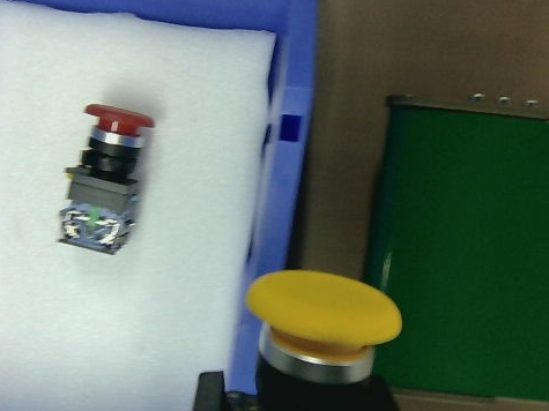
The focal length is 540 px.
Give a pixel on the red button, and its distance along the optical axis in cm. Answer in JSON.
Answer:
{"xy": [105, 181], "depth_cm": 29.4}

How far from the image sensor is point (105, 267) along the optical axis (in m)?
0.325

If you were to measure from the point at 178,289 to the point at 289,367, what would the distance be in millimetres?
205

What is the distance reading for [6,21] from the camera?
1.003ft

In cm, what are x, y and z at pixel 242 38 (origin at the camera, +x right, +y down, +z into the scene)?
(-1.9, -9.6, 30.9)

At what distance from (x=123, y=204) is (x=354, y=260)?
0.522 ft

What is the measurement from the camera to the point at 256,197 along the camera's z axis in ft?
1.061

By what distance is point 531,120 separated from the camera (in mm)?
298

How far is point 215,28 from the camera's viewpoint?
0.314 metres

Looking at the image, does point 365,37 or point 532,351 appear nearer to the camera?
point 532,351

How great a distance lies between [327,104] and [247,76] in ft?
0.210

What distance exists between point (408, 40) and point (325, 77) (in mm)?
58

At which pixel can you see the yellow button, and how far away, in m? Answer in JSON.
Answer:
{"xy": [324, 309], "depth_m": 0.141}

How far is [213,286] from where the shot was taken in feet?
1.079

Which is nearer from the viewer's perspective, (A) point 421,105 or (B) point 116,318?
(A) point 421,105

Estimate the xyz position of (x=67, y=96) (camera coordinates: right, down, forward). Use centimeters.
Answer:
(-12.1, -6.4, 31.4)

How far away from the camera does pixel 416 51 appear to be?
0.349m

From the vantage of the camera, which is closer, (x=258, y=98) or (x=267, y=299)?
(x=267, y=299)

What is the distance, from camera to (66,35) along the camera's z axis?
0.309 meters
